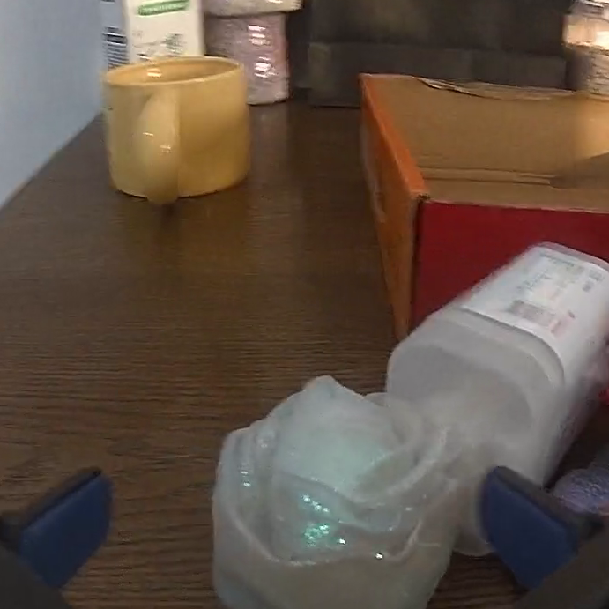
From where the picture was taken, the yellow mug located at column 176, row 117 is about 14 in away.
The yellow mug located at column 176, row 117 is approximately 4 in in width.
